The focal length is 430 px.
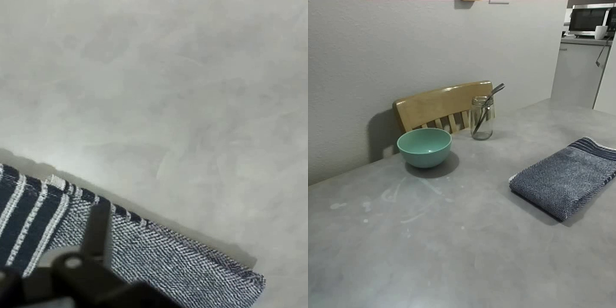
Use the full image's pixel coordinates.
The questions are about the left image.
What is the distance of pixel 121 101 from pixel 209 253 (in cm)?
19.4

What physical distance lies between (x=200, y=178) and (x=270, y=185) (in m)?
0.090

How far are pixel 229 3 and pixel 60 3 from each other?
0.464 feet

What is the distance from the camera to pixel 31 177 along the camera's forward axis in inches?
14.57

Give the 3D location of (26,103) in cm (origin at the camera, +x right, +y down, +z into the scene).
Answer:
(-10.2, -4.0, 34.4)

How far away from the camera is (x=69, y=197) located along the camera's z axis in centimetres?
36.4

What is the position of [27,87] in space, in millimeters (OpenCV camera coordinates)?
(-99, -52, 340)

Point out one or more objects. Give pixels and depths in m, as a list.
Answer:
- towel (180, 263): 0.431 m

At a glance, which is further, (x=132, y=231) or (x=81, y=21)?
(x=132, y=231)

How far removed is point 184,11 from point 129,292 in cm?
30.5

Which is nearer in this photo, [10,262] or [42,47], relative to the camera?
[42,47]

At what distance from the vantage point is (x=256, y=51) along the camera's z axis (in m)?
0.398

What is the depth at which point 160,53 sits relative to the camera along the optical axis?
36.6 centimetres

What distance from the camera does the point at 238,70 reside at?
0.399 m

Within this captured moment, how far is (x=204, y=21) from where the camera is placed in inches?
14.51

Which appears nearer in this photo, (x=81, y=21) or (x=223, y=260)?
(x=81, y=21)

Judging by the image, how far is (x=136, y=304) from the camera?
0.090 m

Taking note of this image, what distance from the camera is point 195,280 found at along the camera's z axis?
17.46 inches
